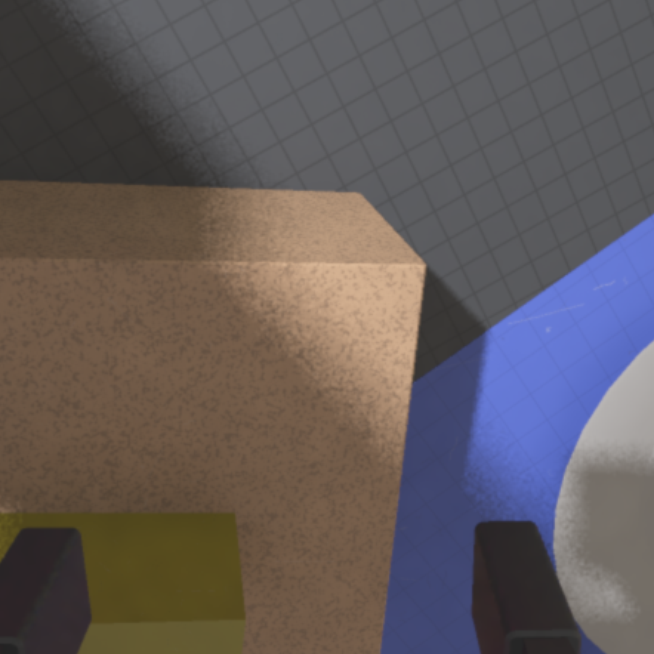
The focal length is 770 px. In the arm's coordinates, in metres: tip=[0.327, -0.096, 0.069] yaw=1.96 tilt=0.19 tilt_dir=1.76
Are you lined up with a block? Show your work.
Block: pixel (130, 574)
Spot straight below the gripper: (232, 289)
Offset right in the image ≈ -0.035 m
Offset up in the image ≈ -0.072 m
Image right, in the arm's axes = (cos(yaw), sin(yaw)) = (cos(1.96), sin(1.96)) = (-0.379, 0.925)
Image up, in the arm's axes = (-sin(yaw), cos(yaw)) = (-0.925, -0.379)
Move = offset right × image right + offset up × image up = -0.035 × (-0.379, 0.925) + (-0.072) × (-0.925, -0.379) = (0.080, -0.005) m
New position = tip + move = (0.327, -0.096) + (0.080, -0.005) = (0.407, -0.101) m
Distance to move = √(0.080² + (-0.005)²) = 0.080 m
Lined up (within 0.02 m)? 0.080 ≥ 0.02, so no
